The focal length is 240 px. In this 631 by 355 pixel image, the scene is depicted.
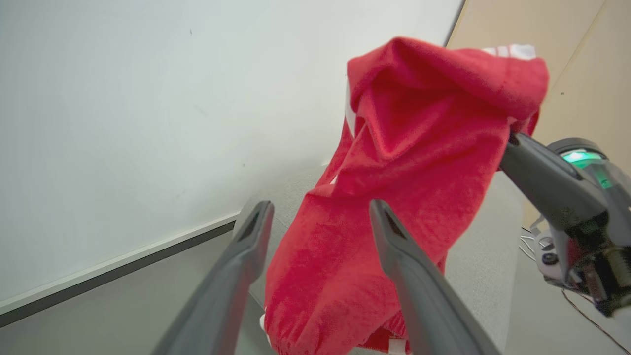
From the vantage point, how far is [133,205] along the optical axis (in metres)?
0.56

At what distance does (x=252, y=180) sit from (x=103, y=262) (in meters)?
0.45

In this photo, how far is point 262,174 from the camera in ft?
2.78

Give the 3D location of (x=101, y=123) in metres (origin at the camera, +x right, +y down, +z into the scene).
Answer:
(-0.409, -0.124, 0.441)

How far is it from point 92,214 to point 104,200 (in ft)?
0.13

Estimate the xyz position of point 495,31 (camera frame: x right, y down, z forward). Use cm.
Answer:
(83.4, -73.4, 108.1)

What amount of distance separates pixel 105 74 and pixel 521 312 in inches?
53.04

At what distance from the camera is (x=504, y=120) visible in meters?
0.11

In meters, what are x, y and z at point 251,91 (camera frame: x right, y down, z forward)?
(-0.176, -0.263, 0.651)

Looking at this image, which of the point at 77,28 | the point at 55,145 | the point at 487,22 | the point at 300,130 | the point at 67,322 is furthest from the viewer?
the point at 487,22

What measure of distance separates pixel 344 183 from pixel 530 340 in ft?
3.50

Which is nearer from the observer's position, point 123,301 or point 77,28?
point 77,28

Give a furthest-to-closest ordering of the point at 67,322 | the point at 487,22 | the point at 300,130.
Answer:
1. the point at 487,22
2. the point at 300,130
3. the point at 67,322

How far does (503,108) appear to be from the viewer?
10.9 cm

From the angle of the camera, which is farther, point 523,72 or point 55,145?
point 55,145

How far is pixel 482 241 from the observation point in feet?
1.74

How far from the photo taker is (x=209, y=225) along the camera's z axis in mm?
778

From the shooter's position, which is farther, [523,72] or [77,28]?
[77,28]

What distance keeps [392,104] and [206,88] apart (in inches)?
22.17

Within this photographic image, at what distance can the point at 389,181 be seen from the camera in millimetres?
126

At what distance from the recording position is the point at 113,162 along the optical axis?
0.49 m

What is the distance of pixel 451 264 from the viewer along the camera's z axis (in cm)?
45.6

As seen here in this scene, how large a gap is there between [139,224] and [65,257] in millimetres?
155
